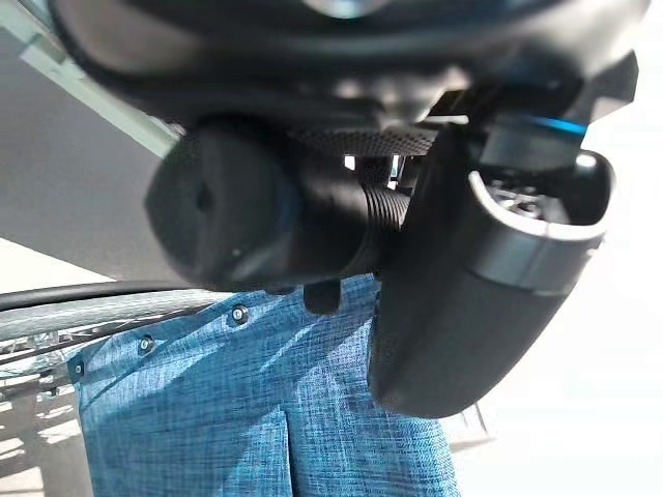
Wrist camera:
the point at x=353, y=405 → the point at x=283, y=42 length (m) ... 0.15
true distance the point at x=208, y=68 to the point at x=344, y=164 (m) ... 0.03
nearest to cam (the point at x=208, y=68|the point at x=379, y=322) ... point at x=208, y=68
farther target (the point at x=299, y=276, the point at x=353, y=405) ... point at x=353, y=405
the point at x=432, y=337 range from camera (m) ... 0.06
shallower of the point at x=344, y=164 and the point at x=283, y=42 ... point at x=283, y=42
